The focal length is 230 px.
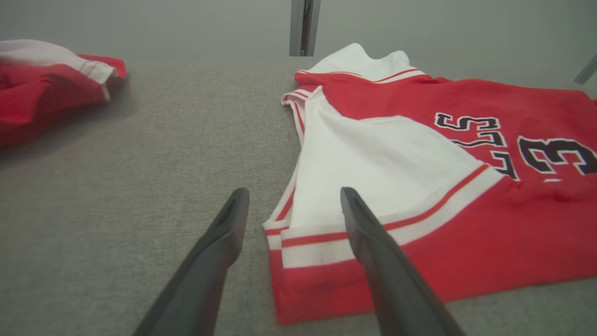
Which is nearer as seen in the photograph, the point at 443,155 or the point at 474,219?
the point at 474,219

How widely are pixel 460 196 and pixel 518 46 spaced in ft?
2.879

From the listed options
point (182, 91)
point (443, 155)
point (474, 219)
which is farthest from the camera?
point (182, 91)

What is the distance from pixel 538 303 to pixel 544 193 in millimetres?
72

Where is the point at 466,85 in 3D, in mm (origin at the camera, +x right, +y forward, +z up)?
(182, 249, 99)

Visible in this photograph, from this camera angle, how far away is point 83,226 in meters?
0.128

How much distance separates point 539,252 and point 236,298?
0.172 meters

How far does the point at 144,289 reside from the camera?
112 mm

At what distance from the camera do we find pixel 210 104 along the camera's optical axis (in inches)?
8.66

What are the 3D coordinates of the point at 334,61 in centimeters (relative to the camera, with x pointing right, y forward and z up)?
(4.2, 28.6, 14.2)

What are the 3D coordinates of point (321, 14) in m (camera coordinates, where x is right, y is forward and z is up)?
(0.050, 0.567, 0.403)

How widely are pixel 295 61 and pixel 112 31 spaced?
49.6 centimetres

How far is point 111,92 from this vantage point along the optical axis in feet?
0.743

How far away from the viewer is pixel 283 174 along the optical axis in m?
0.165

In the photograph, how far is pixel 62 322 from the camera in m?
0.099

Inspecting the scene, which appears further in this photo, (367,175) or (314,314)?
(367,175)

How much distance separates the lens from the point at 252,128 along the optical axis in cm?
19.8

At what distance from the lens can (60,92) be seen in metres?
0.158

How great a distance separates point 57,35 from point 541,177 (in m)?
0.880

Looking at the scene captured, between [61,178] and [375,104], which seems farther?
[375,104]

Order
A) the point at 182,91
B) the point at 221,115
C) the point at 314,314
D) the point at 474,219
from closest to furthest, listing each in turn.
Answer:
the point at 314,314 → the point at 474,219 → the point at 221,115 → the point at 182,91

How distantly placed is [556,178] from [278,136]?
22.3 centimetres

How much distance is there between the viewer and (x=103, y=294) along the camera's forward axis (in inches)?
4.25
